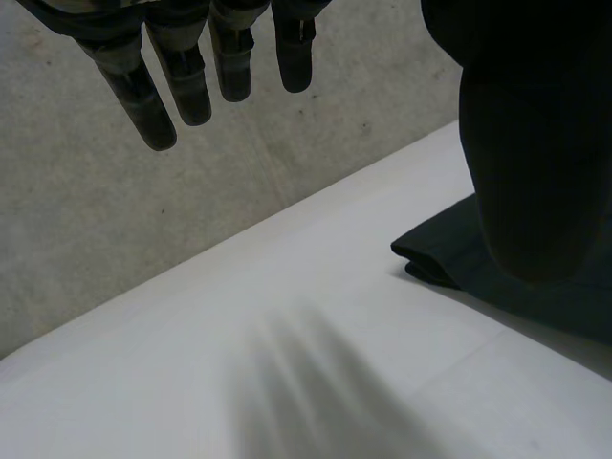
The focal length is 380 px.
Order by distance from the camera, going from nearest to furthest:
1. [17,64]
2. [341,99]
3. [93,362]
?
1. [93,362]
2. [17,64]
3. [341,99]

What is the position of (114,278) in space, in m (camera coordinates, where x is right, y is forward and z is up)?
(-0.336, 0.652, -0.080)

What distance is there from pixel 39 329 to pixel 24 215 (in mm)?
193

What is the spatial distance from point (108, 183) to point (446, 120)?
0.686 meters

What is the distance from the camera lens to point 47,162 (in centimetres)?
58.7

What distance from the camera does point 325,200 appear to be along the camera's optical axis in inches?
26.25

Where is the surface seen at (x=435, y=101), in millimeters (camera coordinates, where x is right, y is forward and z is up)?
(276, 802, 281)

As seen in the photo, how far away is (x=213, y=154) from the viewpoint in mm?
670

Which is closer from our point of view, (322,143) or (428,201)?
(428,201)

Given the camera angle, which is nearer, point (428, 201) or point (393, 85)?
point (428, 201)

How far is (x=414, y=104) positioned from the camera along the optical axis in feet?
2.580

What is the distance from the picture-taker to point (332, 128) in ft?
2.411

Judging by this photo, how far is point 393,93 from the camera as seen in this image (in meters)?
0.765

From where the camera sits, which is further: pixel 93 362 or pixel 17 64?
pixel 17 64

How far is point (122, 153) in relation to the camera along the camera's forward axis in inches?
24.41

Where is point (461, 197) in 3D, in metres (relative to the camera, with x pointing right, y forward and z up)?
(0.175, 0.423, 0.040)

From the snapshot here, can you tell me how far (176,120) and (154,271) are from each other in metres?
0.268

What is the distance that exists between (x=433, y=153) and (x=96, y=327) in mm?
602

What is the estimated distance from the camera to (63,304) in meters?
0.632

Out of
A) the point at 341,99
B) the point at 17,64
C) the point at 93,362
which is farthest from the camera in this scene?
the point at 341,99

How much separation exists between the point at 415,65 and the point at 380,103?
113mm

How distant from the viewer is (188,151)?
65.4 centimetres

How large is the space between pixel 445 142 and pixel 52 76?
658 mm
